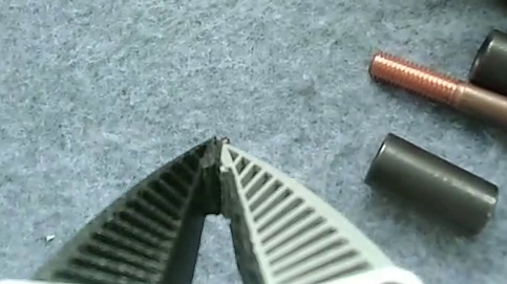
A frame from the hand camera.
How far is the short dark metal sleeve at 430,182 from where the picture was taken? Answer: 0.14 metres.
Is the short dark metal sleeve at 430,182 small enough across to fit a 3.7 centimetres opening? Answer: Yep.
